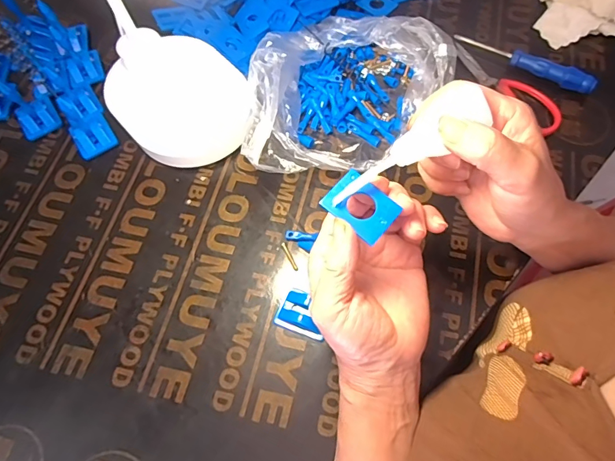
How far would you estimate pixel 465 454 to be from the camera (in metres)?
0.232

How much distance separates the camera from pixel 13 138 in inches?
18.05

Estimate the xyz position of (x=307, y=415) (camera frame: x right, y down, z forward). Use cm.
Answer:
(0.2, 13.8, 33.3)

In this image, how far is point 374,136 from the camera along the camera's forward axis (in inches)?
16.11

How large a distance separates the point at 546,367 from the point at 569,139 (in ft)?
0.832

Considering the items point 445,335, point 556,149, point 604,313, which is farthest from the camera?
point 556,149

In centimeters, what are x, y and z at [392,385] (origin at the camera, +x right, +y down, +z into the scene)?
(5.5, 9.9, 27.7)

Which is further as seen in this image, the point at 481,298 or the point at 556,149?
the point at 556,149

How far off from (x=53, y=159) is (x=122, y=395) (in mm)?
241

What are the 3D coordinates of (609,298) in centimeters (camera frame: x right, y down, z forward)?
(18.9, 4.2, 25.0)

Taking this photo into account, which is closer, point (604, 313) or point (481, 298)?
point (604, 313)

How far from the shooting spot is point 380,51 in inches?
17.33

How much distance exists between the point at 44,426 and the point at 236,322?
0.505 feet

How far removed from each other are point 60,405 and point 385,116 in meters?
0.368

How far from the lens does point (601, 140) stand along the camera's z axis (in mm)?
389

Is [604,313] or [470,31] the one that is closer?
[604,313]

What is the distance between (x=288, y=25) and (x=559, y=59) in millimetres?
302

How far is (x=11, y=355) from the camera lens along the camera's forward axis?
378 mm

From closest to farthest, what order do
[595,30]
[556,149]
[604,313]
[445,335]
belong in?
[604,313] → [445,335] → [556,149] → [595,30]

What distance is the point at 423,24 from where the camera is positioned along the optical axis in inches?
15.64

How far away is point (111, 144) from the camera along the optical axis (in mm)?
444

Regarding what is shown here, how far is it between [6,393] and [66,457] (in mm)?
73

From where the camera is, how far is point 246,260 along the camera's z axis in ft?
1.261
